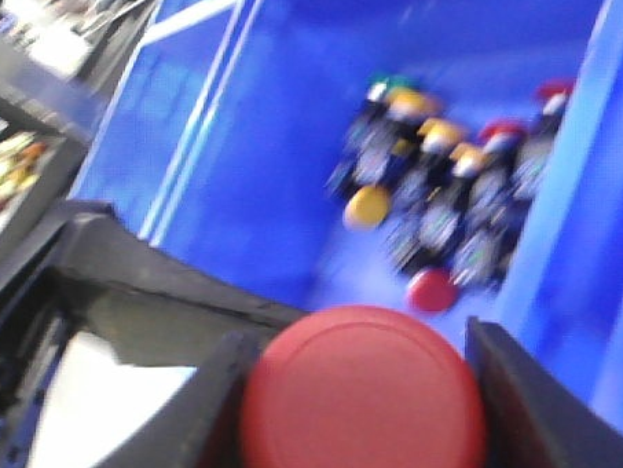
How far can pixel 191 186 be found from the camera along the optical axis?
1.989ft

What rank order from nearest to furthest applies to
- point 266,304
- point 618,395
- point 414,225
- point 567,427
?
1. point 567,427
2. point 266,304
3. point 618,395
4. point 414,225

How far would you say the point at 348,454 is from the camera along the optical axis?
0.098 metres

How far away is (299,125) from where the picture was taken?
0.647 m

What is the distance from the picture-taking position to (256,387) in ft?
0.334

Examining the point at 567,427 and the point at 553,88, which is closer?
the point at 567,427

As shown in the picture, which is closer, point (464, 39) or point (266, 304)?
point (266, 304)

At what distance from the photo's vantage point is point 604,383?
0.201 m

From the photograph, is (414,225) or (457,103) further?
(457,103)

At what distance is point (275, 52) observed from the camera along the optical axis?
0.625 m

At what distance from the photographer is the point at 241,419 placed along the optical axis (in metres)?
0.099

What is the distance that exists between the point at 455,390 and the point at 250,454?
0.102ft

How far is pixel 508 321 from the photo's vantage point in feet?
0.792

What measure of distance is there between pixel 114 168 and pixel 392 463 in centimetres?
94.3

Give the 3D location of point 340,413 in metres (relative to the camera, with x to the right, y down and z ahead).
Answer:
(0.004, 0.026, 0.100)

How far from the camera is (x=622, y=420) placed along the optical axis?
19.3 centimetres

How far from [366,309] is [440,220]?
40.7cm

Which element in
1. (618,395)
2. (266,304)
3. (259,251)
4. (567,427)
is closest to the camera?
(567,427)

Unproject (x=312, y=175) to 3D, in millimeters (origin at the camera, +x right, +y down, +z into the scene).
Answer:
(1, -57, 660)

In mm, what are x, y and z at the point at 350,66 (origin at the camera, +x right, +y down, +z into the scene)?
(38, -165, 659)

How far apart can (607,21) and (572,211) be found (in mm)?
77

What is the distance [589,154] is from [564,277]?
1.79 inches
